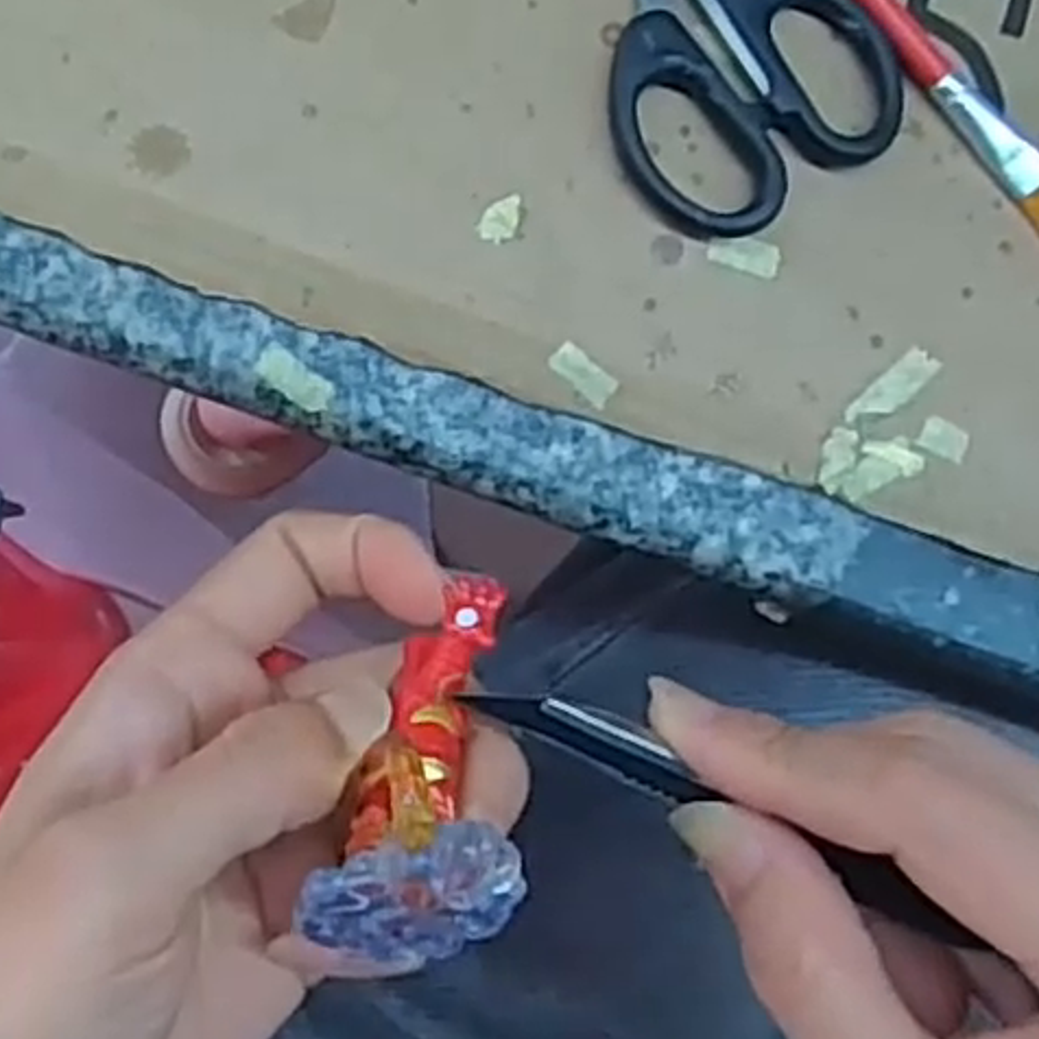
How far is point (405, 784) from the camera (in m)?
0.199
